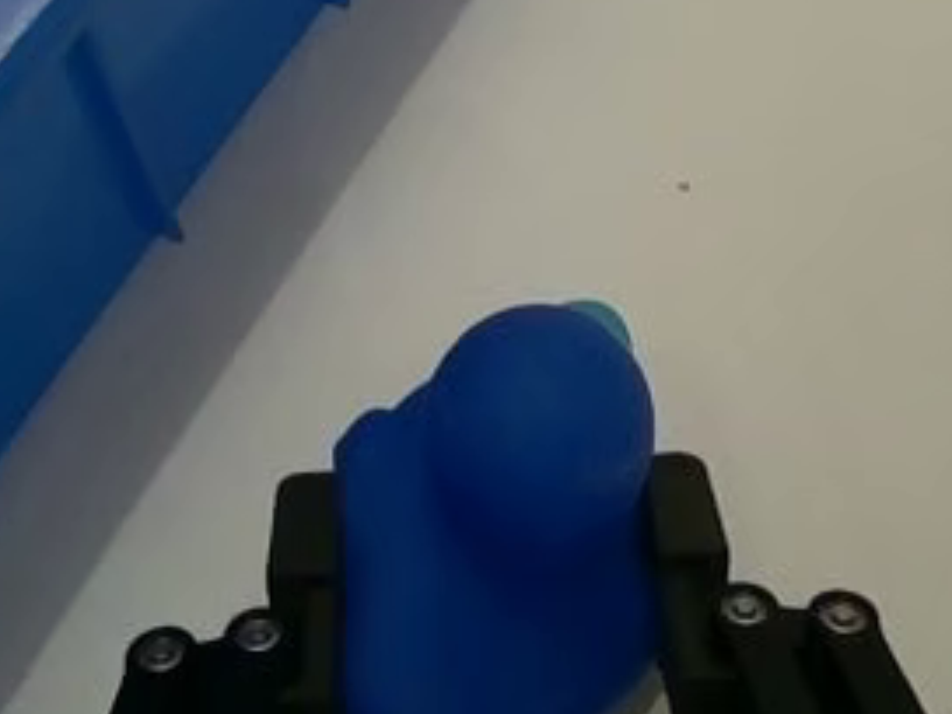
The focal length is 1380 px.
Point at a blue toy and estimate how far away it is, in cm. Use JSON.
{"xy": [495, 526], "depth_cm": 14.6}
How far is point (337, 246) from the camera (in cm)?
20.5
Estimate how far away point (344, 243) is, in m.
0.205
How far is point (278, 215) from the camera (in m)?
0.207
